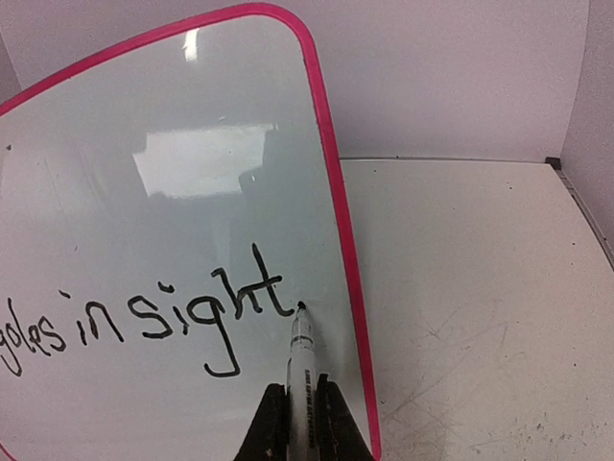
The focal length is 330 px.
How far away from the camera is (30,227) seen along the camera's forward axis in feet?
0.44

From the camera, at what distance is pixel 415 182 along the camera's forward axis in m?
0.45

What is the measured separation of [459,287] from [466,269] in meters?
0.03

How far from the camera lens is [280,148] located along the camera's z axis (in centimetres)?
13.1

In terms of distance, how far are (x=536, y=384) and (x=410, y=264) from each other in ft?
0.60

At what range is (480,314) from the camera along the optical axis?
0.28 meters

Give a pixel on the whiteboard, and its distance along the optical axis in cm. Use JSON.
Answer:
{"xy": [192, 115], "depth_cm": 12.7}

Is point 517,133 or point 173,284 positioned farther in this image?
point 517,133

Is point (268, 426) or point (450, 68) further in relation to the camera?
point (450, 68)

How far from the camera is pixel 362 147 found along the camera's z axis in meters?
0.54

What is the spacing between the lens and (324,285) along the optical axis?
0.15 m

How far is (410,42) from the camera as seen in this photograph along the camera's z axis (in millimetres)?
401

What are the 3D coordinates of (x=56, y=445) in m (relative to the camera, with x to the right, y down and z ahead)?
(-0.193, 0.169, 0.173)

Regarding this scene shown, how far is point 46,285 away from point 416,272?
0.32 meters

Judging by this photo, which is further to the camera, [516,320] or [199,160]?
[516,320]

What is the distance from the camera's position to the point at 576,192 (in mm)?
391

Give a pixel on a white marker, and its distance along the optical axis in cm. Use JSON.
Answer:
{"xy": [304, 370], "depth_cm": 10.0}

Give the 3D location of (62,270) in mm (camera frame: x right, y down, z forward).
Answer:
(-123, 20, 141)

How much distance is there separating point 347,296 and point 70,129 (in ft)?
0.50
